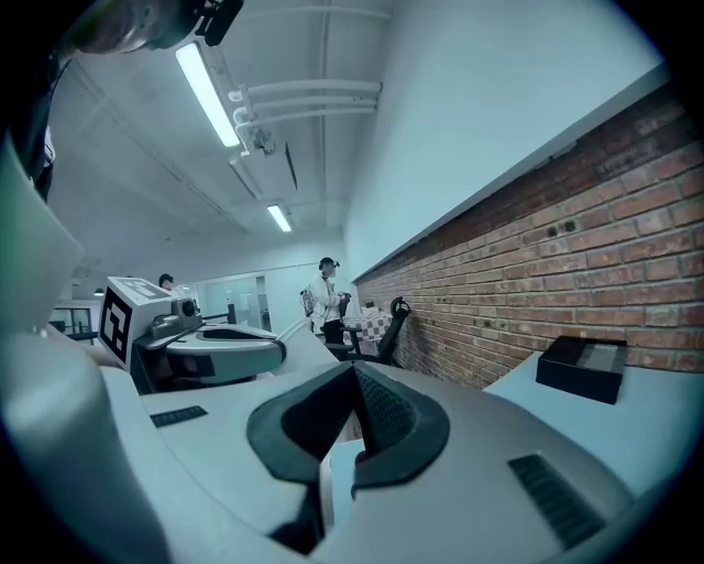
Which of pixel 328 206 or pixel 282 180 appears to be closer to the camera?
pixel 282 180

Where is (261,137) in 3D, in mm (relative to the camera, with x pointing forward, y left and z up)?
(1320, 1025, 1561)

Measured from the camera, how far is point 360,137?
1708mm

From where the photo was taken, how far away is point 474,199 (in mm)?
590

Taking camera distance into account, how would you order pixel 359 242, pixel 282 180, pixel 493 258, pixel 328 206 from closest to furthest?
pixel 493 258 → pixel 282 180 → pixel 359 242 → pixel 328 206

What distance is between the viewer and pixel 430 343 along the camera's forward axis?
49.50 inches

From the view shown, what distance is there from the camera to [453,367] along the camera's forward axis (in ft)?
3.20

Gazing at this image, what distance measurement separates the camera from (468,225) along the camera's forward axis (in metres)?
0.75

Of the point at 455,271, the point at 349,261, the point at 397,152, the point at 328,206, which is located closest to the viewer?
the point at 455,271

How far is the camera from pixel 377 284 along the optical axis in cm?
254.4

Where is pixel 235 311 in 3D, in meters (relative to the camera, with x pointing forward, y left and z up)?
(4.236, 3.522, -0.881)

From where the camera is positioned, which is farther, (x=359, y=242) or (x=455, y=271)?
(x=359, y=242)

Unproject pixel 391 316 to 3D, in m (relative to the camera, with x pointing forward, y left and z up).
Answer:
(1.998, -0.434, -0.437)

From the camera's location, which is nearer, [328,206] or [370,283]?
[370,283]

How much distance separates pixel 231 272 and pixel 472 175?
18.112ft

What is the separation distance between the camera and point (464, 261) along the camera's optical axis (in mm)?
823

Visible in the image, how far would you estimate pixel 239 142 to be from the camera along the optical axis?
4.098 ft

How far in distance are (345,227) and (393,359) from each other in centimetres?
301.2

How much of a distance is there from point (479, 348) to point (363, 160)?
7.205ft

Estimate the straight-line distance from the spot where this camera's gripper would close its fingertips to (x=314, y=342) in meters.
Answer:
0.08

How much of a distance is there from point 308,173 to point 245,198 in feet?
5.03

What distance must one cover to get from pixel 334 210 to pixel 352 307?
254.4 cm

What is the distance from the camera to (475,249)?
2.410 feet

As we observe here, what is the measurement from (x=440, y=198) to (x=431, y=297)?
0.72 m

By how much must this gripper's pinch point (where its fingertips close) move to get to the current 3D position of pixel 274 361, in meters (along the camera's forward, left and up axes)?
(0.025, 0.066, -0.019)

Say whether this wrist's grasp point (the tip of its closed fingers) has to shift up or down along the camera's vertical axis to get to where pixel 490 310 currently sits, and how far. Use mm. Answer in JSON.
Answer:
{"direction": "down", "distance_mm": 89}

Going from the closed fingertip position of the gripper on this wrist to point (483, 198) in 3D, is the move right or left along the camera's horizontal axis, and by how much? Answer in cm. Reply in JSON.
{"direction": "right", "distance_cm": 56.3}
